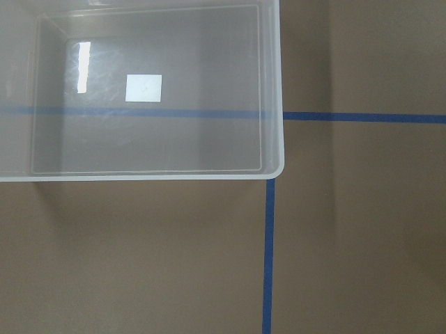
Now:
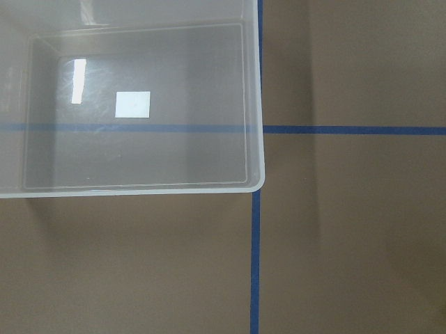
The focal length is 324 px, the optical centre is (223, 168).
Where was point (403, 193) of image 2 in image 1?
[423, 184]
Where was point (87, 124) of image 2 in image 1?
[96, 108]
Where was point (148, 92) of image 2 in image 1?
[160, 76]
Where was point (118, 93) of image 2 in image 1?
[128, 76]
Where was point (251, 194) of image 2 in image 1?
[265, 182]
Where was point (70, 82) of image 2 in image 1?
[79, 64]
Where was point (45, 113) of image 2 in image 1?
[53, 96]
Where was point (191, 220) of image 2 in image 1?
[203, 209]
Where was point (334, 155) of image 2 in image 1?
[352, 143]
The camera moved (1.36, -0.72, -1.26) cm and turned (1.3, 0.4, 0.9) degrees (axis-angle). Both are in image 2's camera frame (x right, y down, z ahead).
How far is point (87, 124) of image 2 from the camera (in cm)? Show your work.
Match in image 1: (96, 108)
Lens distortion: small
Corrected for the turn = (96, 108) rotated by (-1.3, -0.4, -0.9) degrees = (93, 117)
Parallax in y = 117 - 124 = -7 px, too small to triangulate
Estimated depth ≈ 42.1 cm
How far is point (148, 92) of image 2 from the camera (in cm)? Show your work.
Match in image 1: (160, 76)
Lens distortion: small
Corrected for the turn = (160, 76) rotated by (-1.3, -0.4, -0.9) degrees = (157, 85)
Parallax in x = 157 - 148 = 9 px, too small to triangulate
Estimated depth ≈ 42.1 cm
